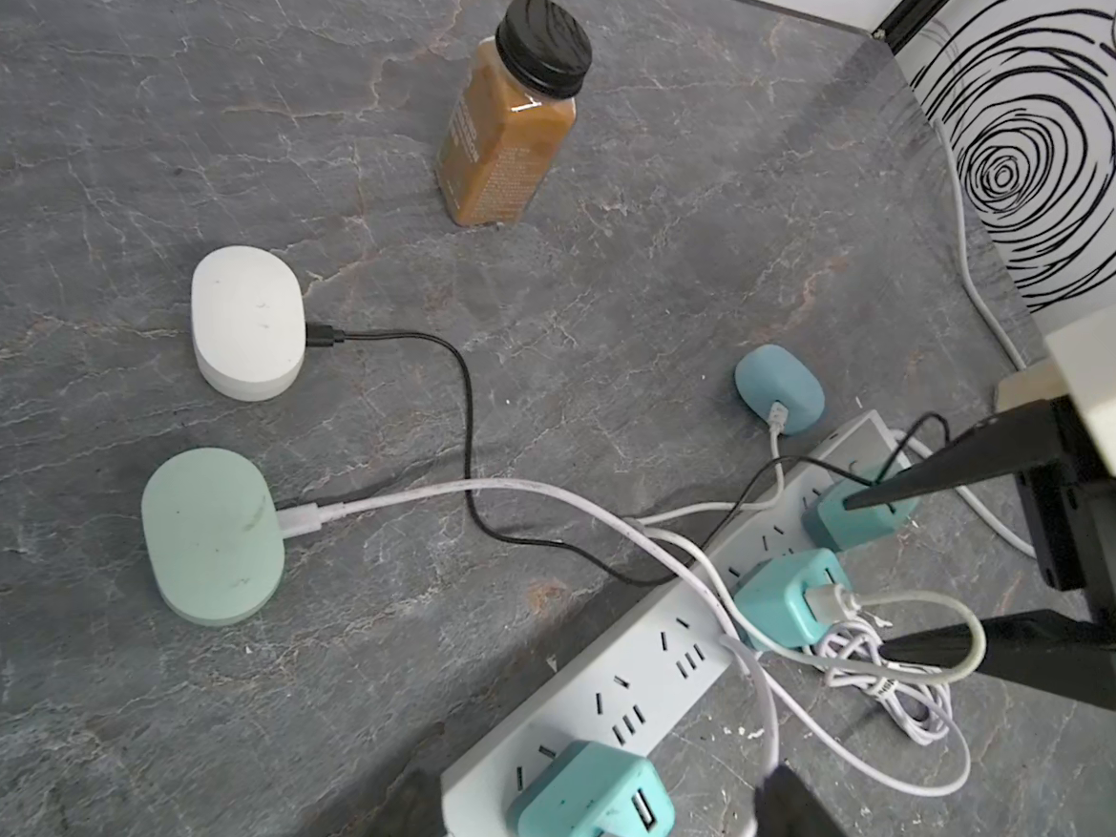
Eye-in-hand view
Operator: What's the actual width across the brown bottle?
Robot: Approx. 5.2 cm.
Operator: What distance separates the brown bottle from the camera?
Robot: Approx. 29.2 cm.
